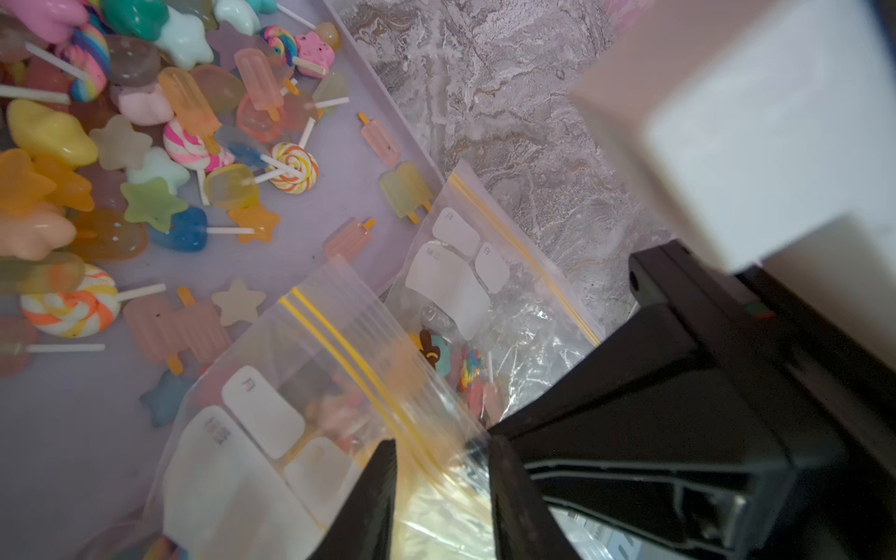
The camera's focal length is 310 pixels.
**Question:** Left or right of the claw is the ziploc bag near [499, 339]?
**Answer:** right

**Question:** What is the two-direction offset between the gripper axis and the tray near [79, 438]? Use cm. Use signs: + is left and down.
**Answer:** +14.5, +2.3

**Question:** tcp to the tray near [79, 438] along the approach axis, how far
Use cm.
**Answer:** 2.2

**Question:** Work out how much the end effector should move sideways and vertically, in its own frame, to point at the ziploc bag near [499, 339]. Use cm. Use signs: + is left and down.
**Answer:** -3.9, +4.9

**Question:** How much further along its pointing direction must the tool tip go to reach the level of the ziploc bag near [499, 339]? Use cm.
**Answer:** 11.5

